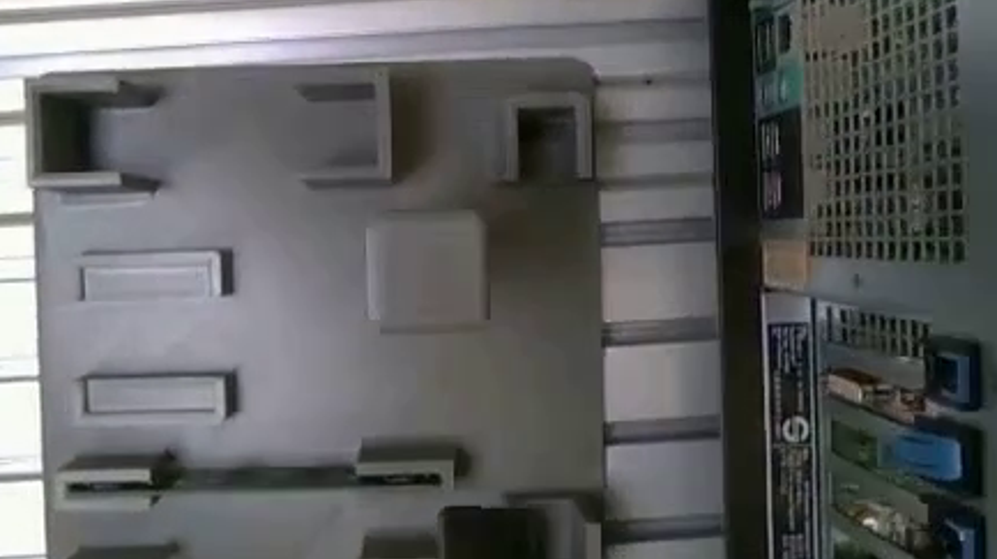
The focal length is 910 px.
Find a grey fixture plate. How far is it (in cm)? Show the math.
Location: (321, 274)
Edge pixels: (40, 343), (600, 323)
Apparent size = √((600 − 40)² + (343 − 323)²) = 560 px
Actual size ≈ 21.6 cm
Depth = focal length × actual size / apparent size = 910 × 21.6 / 560 = 35.1 cm
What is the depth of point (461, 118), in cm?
34.7
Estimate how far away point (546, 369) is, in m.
0.351
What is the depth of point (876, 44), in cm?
25.1
